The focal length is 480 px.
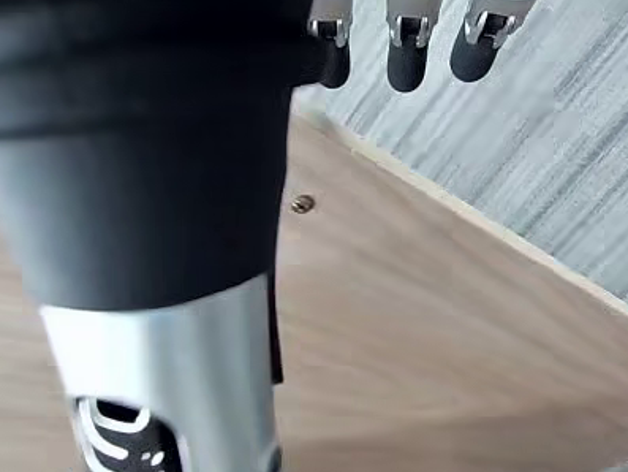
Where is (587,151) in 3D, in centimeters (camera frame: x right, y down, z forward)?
(45.9, -14.2, 76.9)

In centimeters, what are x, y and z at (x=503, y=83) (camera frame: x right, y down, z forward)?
(39.2, -31.6, 94.9)

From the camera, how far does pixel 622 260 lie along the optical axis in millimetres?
686

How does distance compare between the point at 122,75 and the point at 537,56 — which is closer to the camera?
the point at 122,75

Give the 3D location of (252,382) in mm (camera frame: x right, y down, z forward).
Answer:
(-9, 22, 76)

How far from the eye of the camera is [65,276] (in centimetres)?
6.3

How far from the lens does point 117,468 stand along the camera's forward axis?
0.07 m

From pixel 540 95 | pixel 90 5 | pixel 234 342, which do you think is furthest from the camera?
pixel 540 95

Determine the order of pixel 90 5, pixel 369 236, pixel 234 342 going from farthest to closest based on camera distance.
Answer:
pixel 369 236, pixel 234 342, pixel 90 5

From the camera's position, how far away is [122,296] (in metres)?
0.06

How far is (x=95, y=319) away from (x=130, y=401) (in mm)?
13

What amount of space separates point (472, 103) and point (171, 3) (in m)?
1.06

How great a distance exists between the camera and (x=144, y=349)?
0.07 m

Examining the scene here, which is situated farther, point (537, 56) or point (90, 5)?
point (537, 56)

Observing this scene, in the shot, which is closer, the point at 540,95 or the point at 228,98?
the point at 228,98

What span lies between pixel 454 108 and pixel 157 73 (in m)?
1.08

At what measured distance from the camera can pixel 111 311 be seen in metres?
0.06

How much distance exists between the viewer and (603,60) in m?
0.79

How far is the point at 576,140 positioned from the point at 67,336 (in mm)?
888

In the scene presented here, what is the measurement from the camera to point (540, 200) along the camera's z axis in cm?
81.7

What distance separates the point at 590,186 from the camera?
0.75m

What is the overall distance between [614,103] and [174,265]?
0.89m

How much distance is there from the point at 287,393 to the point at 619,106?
2.528 feet
